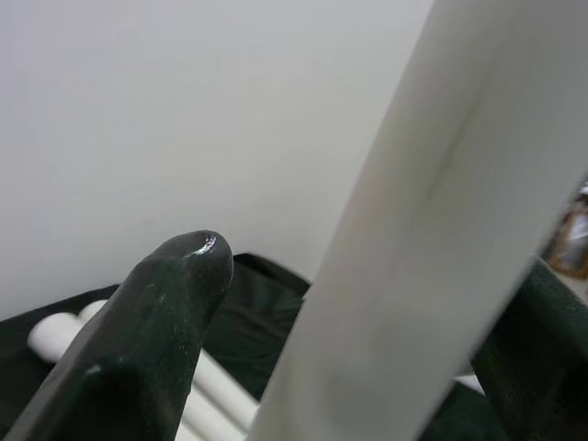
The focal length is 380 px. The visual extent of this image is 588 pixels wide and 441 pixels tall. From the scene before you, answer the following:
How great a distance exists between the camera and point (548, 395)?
6.1cm

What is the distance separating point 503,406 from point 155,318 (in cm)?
6.4

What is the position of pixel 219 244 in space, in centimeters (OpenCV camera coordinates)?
(-1.9, 0.6, 9.0)

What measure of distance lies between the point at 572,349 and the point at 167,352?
65 millimetres

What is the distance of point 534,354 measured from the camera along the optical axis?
2.49 inches

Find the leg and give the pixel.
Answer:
[413,230]

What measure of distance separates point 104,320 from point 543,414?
0.074 m

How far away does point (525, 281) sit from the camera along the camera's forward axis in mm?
68

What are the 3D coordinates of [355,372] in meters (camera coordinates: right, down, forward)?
(0.012, 0.032, 0.078)

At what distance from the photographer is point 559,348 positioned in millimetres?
59

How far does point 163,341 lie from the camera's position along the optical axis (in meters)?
0.061

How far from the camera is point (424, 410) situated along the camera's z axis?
2.92 inches

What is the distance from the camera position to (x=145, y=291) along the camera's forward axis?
0.064m

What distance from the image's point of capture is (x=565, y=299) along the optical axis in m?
0.063
